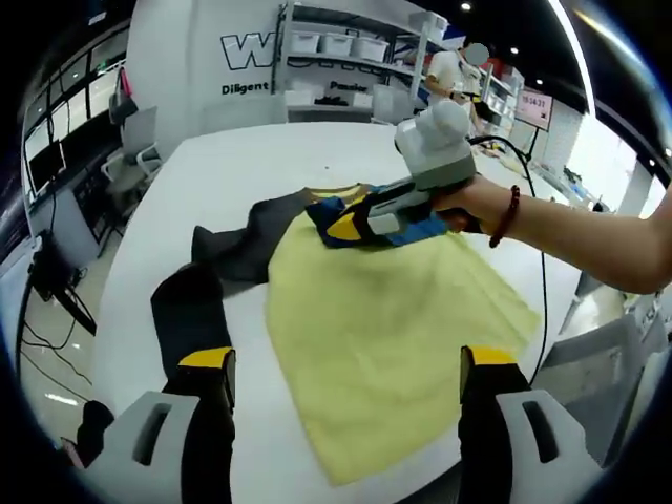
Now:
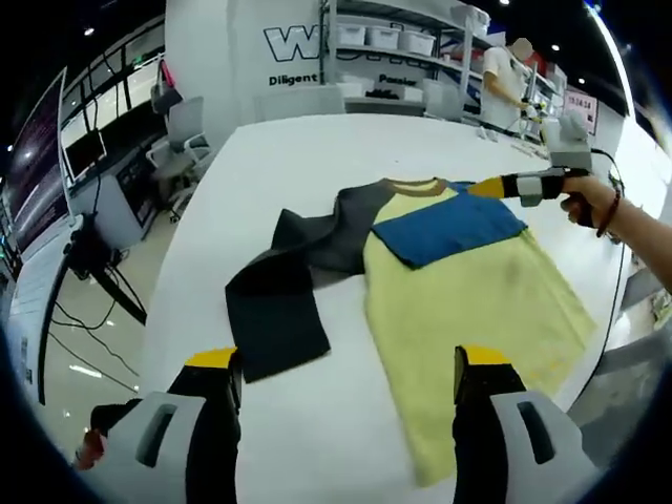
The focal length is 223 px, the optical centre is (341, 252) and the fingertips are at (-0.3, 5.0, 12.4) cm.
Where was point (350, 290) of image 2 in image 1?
[255, 298]
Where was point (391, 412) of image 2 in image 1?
[290, 412]
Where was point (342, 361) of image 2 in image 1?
[246, 366]
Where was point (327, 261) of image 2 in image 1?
[236, 272]
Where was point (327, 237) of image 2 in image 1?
[234, 250]
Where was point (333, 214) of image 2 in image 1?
[246, 227]
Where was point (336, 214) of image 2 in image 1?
[248, 227]
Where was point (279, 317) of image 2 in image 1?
[194, 325]
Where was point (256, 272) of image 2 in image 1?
[174, 284]
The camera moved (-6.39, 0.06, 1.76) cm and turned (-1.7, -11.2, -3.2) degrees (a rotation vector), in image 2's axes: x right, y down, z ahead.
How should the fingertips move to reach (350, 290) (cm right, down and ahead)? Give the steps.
In image 1: (255, 298)
Lens distortion: too large to triangulate
Depth ≈ 24.1 cm
Right of the camera = (x − centre x) × depth ÷ focal length = (350 − 341) × 24.1 ÷ 223 = 1.0 cm
Down from the camera = (y − centre y) × depth ÷ focal length = (290 − 252) × 24.1 ÷ 223 = 4.1 cm
Offset = (right, down, depth) − fingertips = (1.0, 4.1, 24.1) − (-0.3, 5.0, 12.4) = (1.3, -0.9, 11.7) cm
Between the fingers? no
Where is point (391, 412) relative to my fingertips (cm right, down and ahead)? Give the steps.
In image 1: (290, 412)
Lens distortion: too large to triangulate
Depth ≈ 15.1 cm
Right of the camera ≈ 4.3 cm
Down from the camera ≈ 13.6 cm
Offset = (right, down, depth) − fingertips = (4.3, 13.6, 15.1) − (-0.3, 5.0, 12.4) = (4.6, 8.6, 2.7) cm
Between the fingers? no
